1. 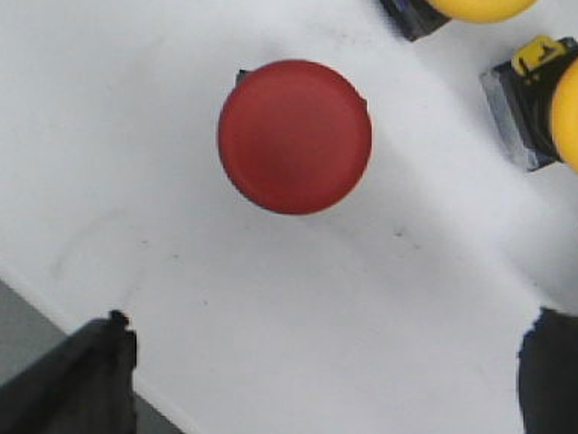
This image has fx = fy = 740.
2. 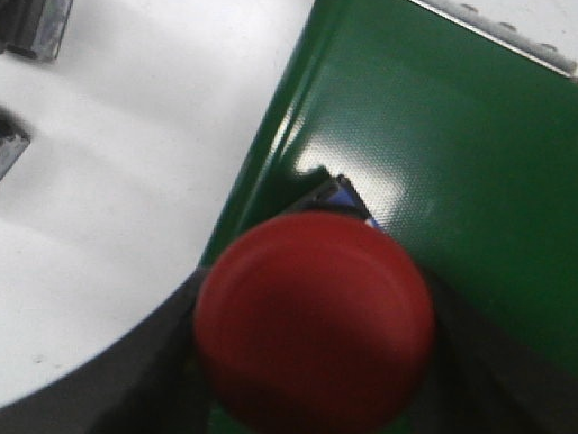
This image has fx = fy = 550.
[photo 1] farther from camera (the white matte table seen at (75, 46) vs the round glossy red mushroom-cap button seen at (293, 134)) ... white matte table
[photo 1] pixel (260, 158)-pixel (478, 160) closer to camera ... pixel (260, 158)
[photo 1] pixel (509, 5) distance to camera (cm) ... 17.7
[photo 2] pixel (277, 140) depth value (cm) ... 16.2
